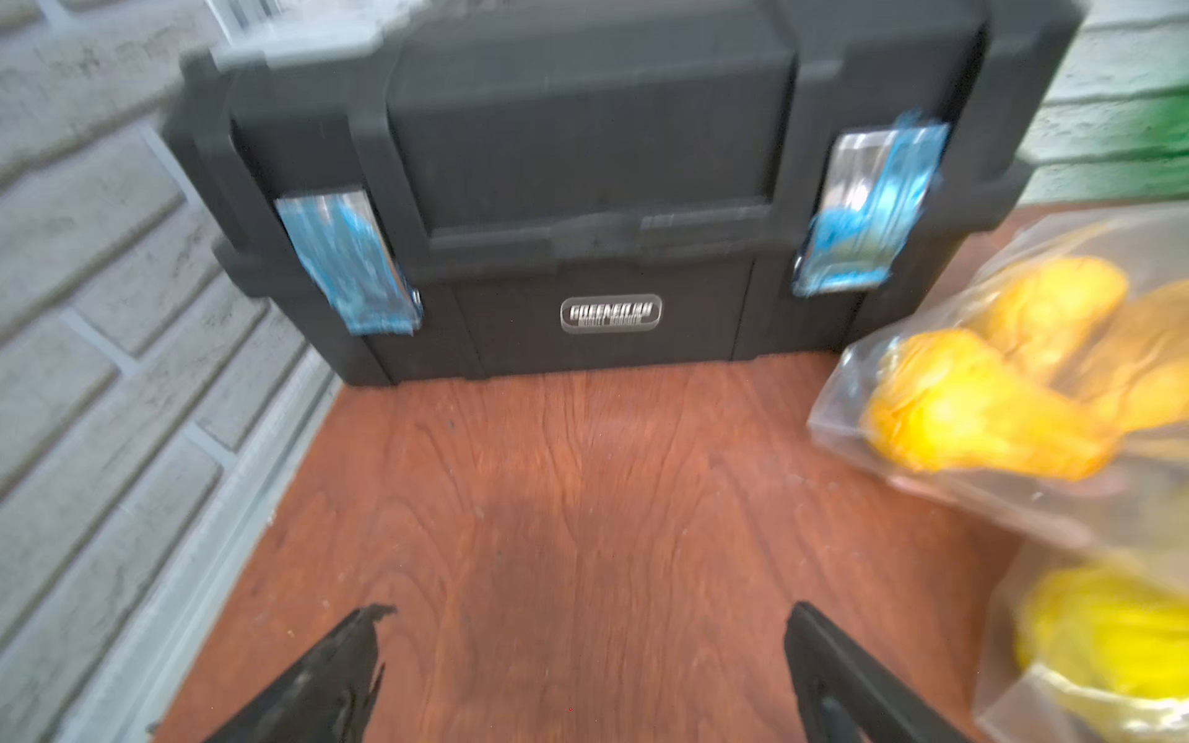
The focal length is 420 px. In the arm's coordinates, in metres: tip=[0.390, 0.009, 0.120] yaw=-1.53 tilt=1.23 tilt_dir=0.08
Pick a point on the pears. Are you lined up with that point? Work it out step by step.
Pears: pixel (964, 413)
Going straight down, the gripper lands at: (617, 703)
Gap right in the image: about 0.166 m
Gap up in the image: about 0.090 m
Image right, in the arm's axes = (cos(yaw), sin(yaw)) = (cos(-1.53), sin(-1.53)) = (0.041, -0.999)
Image up, in the arm's axes = (-sin(yaw), cos(yaw)) = (0.999, 0.041)
Move = gap right * image right + gap up * image up = 0.166 * (0.041, -0.999) + 0.090 * (0.999, 0.041) = (0.097, -0.162) m
Goal = tip + move = (0.390, 0.009) + (0.097, -0.162) = (0.487, -0.153) m
Distance to move = sqrt(0.097^2 + (-0.162)^2) = 0.189 m
Lined up (within 0.02 m)? 0.189 >= 0.02, so no
